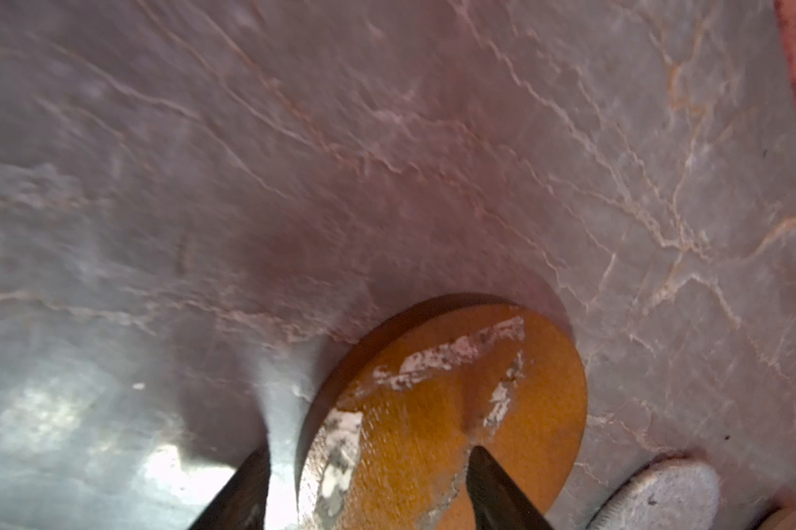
With respect to the fingers, the wooden disc seen at (482, 377) is located on the right.
Looking through the camera, the wooden disc seen at (482, 377) is about 10.1 cm away.
According to the wrist camera, the wooden disc seen at (482, 377) sits relative to the claw's center line at 1.7 cm up.
